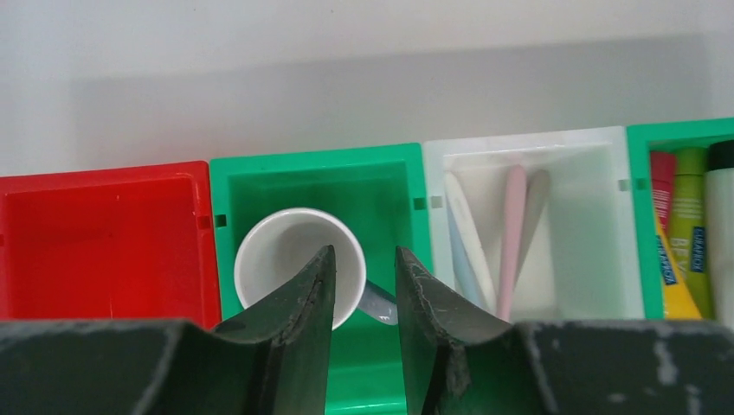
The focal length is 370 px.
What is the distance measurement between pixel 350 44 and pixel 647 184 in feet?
0.73

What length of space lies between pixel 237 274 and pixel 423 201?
10.8cm

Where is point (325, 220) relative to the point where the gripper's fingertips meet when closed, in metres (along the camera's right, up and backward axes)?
(-0.021, 0.012, -0.046)

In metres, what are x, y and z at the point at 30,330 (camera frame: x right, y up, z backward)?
(-0.031, -0.011, -0.034)

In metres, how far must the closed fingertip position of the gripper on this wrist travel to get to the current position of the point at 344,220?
0.14

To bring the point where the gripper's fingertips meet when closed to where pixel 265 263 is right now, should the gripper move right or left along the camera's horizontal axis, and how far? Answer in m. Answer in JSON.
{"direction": "left", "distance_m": 0.056}

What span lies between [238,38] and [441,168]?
0.19m

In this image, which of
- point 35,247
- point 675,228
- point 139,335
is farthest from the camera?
point 675,228

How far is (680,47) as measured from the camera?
298 millimetres

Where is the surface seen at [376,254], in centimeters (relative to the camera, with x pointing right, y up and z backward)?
(0.6, -3.5, -28.5)

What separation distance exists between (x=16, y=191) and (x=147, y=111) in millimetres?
107

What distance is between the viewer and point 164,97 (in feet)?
0.93

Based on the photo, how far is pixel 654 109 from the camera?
11.70 inches

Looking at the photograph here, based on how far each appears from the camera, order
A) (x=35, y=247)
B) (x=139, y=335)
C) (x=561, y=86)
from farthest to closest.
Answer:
1. (x=561, y=86)
2. (x=35, y=247)
3. (x=139, y=335)

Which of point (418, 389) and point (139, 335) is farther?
point (418, 389)

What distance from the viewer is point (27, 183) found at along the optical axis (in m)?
0.20

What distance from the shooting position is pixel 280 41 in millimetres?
287

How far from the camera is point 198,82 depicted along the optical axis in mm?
285

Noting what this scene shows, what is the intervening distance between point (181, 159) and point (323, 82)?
0.12 m

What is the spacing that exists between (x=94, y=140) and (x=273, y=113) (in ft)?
0.45

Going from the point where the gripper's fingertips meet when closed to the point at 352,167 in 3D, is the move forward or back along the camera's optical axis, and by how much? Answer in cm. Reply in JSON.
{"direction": "forward", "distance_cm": 6.2}

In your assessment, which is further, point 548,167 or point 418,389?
point 548,167

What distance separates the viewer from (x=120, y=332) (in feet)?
0.11

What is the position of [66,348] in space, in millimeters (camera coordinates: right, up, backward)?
(-27, -12, -33)

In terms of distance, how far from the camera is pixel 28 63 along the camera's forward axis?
281mm

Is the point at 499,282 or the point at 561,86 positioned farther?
the point at 561,86

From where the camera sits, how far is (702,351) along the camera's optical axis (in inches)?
1.27
